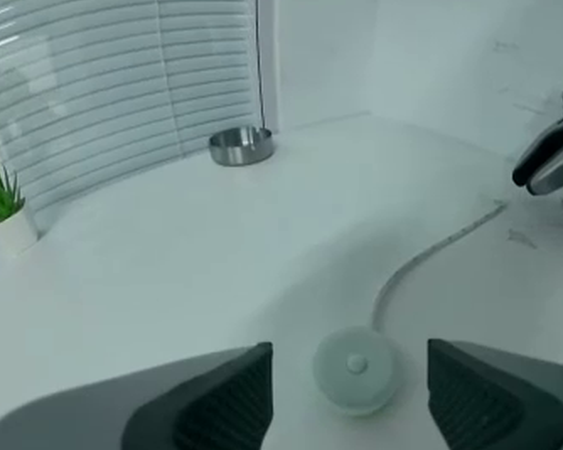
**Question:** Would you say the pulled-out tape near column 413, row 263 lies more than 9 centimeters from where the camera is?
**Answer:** Yep.

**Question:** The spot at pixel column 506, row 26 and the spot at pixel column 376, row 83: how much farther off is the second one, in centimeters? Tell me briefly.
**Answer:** Approximately 29 centimeters.

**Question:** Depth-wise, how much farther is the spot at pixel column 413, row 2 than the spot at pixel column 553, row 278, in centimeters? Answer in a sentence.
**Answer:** That's about 23 centimeters.

